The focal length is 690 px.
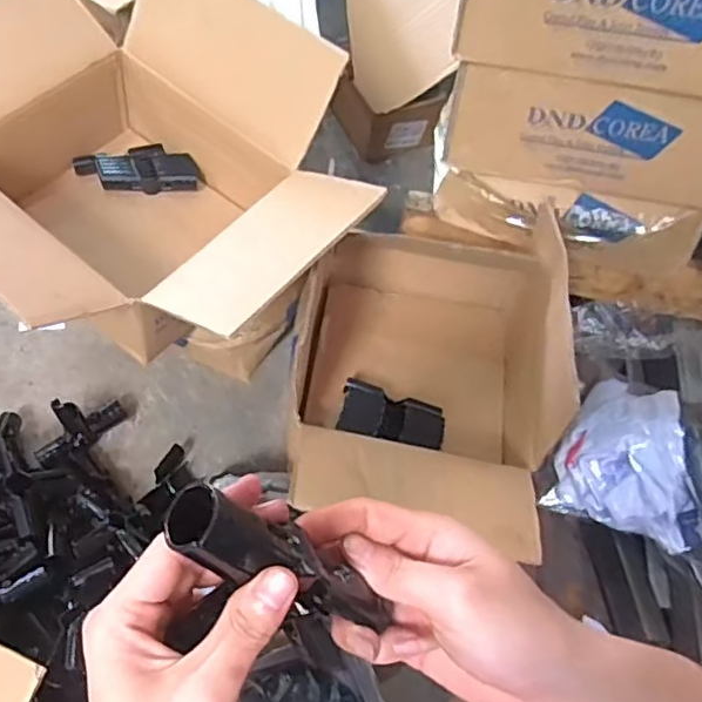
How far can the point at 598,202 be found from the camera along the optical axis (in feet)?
2.860

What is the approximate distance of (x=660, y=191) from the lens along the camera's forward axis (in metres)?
0.842

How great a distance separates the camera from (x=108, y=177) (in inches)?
37.17

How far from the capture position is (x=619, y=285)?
102.0cm

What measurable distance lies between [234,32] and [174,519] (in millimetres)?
738

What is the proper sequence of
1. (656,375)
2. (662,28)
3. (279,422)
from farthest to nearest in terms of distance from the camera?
(656,375), (279,422), (662,28)

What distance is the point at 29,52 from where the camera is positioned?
84.2 centimetres

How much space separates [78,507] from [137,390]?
201mm

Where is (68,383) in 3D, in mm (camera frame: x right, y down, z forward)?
(-405, 47, 934)

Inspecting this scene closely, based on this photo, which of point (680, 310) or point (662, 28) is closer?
point (662, 28)

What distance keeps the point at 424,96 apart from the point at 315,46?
1.268 ft

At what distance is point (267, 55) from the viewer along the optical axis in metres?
0.846

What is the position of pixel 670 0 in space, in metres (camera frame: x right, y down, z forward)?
(0.266, -0.295, 0.672)

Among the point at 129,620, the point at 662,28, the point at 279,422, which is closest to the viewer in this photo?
the point at 129,620

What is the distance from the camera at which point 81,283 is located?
2.297 feet

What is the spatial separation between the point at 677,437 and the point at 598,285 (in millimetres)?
258

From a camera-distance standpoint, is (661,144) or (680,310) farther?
(680,310)

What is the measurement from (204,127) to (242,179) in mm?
83

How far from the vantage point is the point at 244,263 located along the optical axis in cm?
73.8

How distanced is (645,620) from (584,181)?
51.1 cm

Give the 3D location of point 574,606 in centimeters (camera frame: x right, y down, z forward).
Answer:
(27.1, 32.1, 87.3)

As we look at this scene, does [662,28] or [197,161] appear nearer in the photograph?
[662,28]

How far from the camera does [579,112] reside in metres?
0.785
